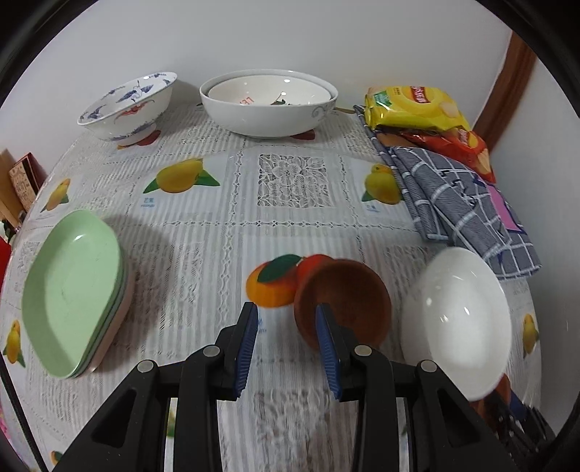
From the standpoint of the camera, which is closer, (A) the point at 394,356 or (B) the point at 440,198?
(A) the point at 394,356

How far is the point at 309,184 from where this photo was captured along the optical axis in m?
0.243

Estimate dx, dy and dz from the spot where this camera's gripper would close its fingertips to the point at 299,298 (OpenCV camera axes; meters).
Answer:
(0.009, -0.004, 0.016)

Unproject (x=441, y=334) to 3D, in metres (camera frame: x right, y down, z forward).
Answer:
(0.144, 0.076, 0.161)

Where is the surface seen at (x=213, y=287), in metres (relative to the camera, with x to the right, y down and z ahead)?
(-0.059, 0.028, 0.174)

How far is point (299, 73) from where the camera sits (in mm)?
297

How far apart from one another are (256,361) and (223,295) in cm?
5.8

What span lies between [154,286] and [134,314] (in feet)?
0.106

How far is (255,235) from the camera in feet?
0.661

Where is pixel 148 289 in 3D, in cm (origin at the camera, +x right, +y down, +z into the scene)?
(-11.9, 3.2, 16.5)

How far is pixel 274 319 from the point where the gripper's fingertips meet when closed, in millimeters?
41

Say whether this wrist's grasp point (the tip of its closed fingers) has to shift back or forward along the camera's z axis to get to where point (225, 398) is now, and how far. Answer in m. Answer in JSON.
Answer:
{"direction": "back", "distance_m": 0.065}

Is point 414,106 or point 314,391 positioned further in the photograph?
point 414,106

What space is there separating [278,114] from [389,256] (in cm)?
19.3

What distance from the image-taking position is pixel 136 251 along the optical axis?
181 millimetres

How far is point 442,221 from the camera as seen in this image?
196 mm

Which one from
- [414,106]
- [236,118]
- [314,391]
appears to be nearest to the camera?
[314,391]

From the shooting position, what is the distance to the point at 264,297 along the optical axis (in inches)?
6.88

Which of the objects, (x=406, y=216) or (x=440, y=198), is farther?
(x=406, y=216)

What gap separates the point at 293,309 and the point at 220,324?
0.058 meters

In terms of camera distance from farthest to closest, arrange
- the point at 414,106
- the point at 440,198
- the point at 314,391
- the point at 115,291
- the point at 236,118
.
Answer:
the point at 414,106
the point at 236,118
the point at 440,198
the point at 314,391
the point at 115,291

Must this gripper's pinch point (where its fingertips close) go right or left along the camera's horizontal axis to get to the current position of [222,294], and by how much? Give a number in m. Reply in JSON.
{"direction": "left", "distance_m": 0.052}

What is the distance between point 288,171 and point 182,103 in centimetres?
30.5

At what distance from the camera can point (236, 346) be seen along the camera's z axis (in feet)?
0.268

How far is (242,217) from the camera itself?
210 millimetres

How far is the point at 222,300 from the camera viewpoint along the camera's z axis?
17.0 cm

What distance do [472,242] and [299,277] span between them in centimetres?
17.0
